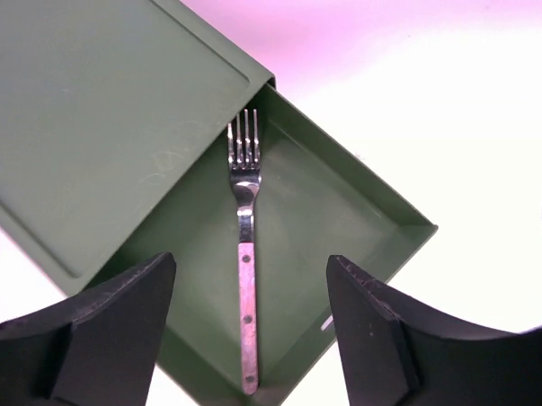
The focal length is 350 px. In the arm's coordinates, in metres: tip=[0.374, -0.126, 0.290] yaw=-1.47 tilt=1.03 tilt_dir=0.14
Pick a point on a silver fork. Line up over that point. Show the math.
Silver fork: at (244, 138)
Where the gripper would land: (266, 266)
Gap right in the image: about -0.017 m
Gap up in the image: about 0.095 m
Image right, in the arm's axes = (cos(yaw), sin(yaw)) = (cos(-1.47), sin(-1.47)) = (0.101, -0.995)
Image up, in the arm's axes = (-sin(yaw), cos(yaw)) = (0.995, 0.101)
Move = gap right * image right + gap up * image up = -0.017 * (0.101, -0.995) + 0.095 * (0.995, 0.101) = (0.093, 0.027) m
Goal = tip + move = (0.374, -0.126) + (0.093, 0.027) = (0.467, -0.099) m
Distance to move = sqrt(0.093^2 + 0.027^2) = 0.097 m
Lined up before the move (within 0.02 m)? 0.097 >= 0.02, so no
